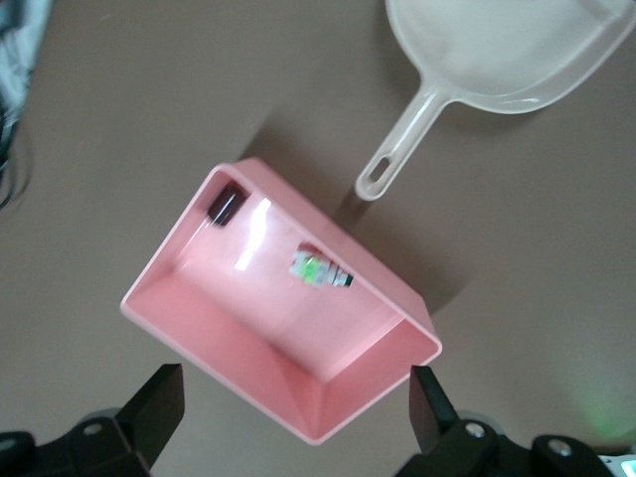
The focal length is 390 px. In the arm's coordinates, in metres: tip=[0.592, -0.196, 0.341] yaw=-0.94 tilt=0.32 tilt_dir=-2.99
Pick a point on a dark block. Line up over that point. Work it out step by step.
Dark block: pixel (224, 206)
Where the gripper would land: (353, 193)
Offset right in the picture ≈ -0.160 m
Offset up in the picture ≈ -0.012 m
Picture right, in the arm's axes = (cos(yaw), sin(yaw)) = (cos(-0.94), sin(-0.94)) = (0.590, -0.808)
Picture up, in the arm's axes = (-sin(yaw), cos(yaw)) = (0.808, 0.590)
Move = offset right · picture right + offset up · picture up = -0.160 · (0.590, -0.808) + (-0.012) · (0.808, 0.590) = (-0.104, 0.122) m
New position = tip + move = (0.592, -0.196) + (-0.104, 0.122) = (0.488, -0.074) m
Length of the move = √((-0.104)² + 0.122²) = 0.160 m
Lined up before moving (within 0.02 m)? 0.160 ≥ 0.02, so no
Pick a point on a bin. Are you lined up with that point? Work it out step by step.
Bin: pixel (248, 329)
Where the gripper would land: (353, 193)
Offset right in the picture ≈ -0.155 m
Offset up in the picture ≈ -0.215 m
Picture right, in the arm's axes = (cos(yaw), sin(yaw)) = (cos(-0.94), sin(-0.94)) = (0.590, -0.808)
Picture up, in the arm's axes = (-sin(yaw), cos(yaw)) = (0.808, 0.590)
Move = offset right · picture right + offset up · picture up = -0.155 · (0.590, -0.808) + (-0.215) · (0.808, 0.590) = (-0.265, -0.002) m
New position = tip + move = (0.592, -0.196) + (-0.265, -0.002) = (0.327, -0.198) m
Length of the move = √((-0.265)² + (-0.002)²) = 0.265 m
Lined up (within 0.02 m)? 0.265 ≥ 0.02, so no
